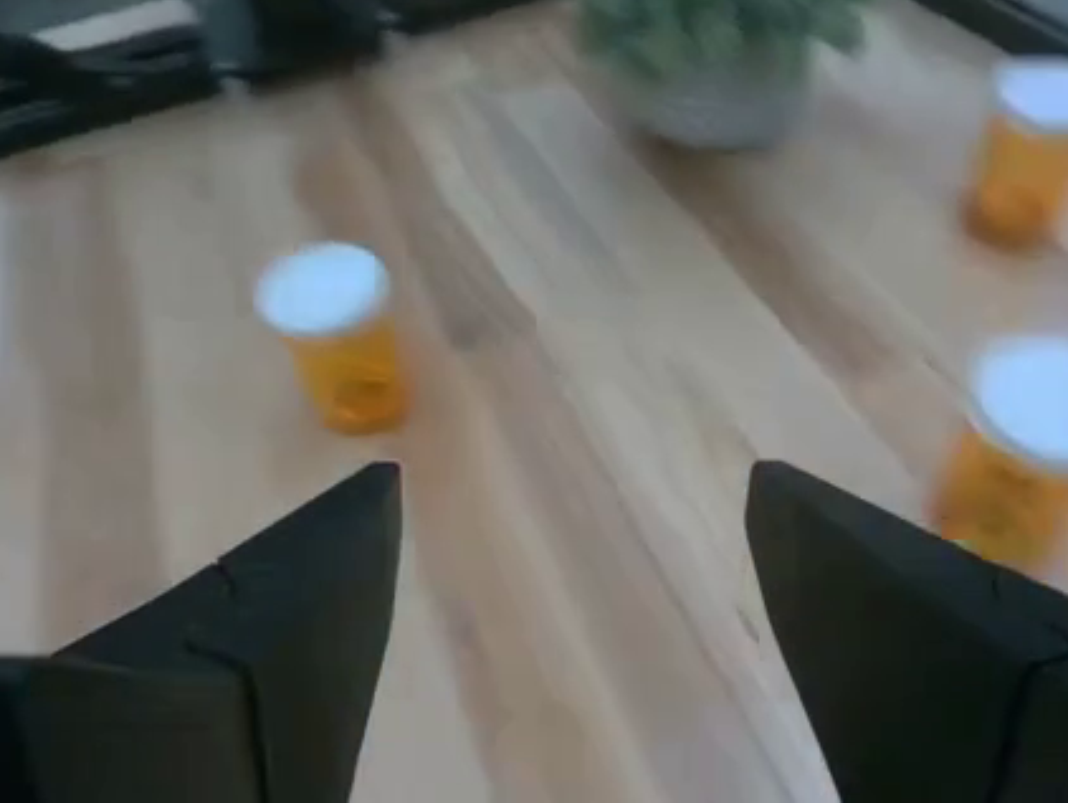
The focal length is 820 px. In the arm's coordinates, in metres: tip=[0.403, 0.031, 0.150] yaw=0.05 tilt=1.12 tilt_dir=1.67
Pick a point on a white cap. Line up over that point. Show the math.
White cap: at (325, 284)
Going straight down, the gripper lands: below the picture
Error right in the picture ≈ -0.084 m
Error up in the picture ≈ 0.159 m
Picture right, in the arm's axes = (cos(yaw), sin(yaw)) = (cos(0.05), sin(0.05)) = (0.999, 0.050)
Picture up, in the arm's axes = (-sin(yaw), cos(yaw)) = (-0.050, 0.999)
Move = error right × picture right + error up × picture up = -0.084 × (0.999, 0.050) + 0.159 × (-0.050, 0.999) = (-0.092, 0.155) m
New position = tip + move = (0.403, 0.031) + (-0.092, 0.155) = (0.311, 0.186) m
Distance to move = √((-0.092)² + 0.155²) = 0.180 m
Lined up already (within 0.02 m)? 0.180 ≥ 0.02, so no
